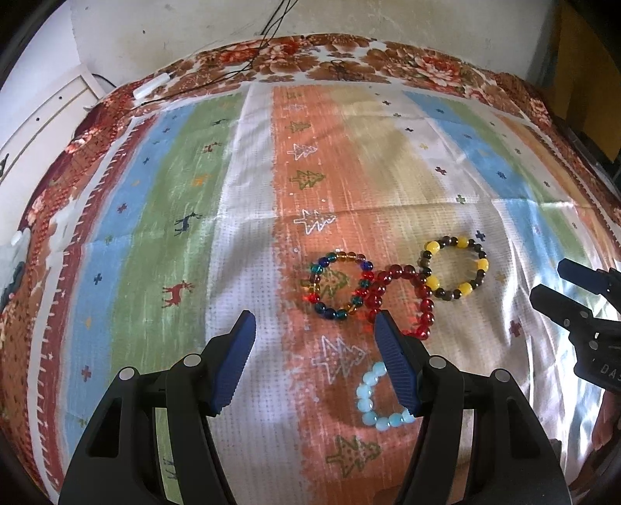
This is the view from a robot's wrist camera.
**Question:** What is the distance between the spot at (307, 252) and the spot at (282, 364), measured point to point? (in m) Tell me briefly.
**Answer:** As the crow flies, the spot at (307, 252) to the spot at (282, 364) is 0.104 meters.

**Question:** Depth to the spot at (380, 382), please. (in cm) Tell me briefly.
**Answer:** In this image, the depth of the spot at (380, 382) is roughly 16.2 centimeters.

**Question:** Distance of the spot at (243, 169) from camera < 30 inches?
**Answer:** yes

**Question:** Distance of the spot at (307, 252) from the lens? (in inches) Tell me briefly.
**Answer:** The camera sees the spot at (307, 252) at a depth of 8.8 inches.

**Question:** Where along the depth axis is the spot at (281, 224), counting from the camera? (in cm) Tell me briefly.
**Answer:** The distance from the camera to the spot at (281, 224) is 24.1 centimeters.

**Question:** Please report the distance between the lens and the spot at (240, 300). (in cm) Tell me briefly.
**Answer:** Along the camera's viewing axis, the spot at (240, 300) is 19.5 centimeters out.

